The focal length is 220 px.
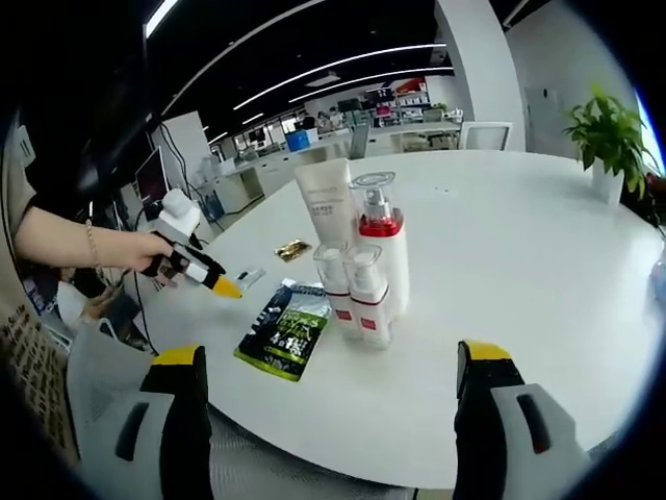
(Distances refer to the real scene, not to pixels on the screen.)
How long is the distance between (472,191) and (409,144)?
3.741m

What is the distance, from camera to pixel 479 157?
701mm

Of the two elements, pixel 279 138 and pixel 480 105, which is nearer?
pixel 480 105

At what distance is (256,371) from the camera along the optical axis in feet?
0.751

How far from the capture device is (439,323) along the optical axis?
219 millimetres

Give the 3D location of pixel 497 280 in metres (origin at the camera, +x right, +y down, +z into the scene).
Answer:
(0.227, 0.043, 0.233)

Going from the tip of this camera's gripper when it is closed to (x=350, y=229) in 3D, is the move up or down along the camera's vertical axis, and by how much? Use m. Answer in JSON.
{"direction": "up", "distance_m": 0.074}

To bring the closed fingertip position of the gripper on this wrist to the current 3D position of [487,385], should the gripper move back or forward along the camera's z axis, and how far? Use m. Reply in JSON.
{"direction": "back", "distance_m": 0.075}

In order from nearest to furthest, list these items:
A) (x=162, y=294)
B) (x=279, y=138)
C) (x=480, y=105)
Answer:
(x=162, y=294)
(x=480, y=105)
(x=279, y=138)

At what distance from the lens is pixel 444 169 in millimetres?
655

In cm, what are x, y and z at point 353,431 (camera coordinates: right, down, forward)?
(2.0, 16.4, 14.6)

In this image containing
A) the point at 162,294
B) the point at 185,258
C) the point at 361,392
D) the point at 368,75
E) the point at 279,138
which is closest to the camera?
the point at 361,392

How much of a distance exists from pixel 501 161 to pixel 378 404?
0.905m

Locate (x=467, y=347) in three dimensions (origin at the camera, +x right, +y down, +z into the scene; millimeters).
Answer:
(64, 46, 81)

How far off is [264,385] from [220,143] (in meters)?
6.280

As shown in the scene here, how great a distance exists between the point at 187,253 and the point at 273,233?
0.290m

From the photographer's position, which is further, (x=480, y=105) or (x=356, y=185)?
(x=480, y=105)

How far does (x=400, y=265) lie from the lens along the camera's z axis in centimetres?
20.3

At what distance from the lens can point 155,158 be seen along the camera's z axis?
0.484 metres

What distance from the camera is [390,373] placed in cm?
18.9

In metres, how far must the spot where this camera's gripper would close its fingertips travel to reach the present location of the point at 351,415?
0.105

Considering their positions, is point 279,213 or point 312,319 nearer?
point 312,319

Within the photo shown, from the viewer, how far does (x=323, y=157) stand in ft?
9.573

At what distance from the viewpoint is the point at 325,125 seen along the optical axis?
489.3 centimetres

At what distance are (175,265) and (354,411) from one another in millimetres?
307

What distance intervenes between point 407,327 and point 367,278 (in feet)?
0.360

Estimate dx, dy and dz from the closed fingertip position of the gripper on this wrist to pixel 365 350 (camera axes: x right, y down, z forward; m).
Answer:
(0.027, 0.056, 0.094)
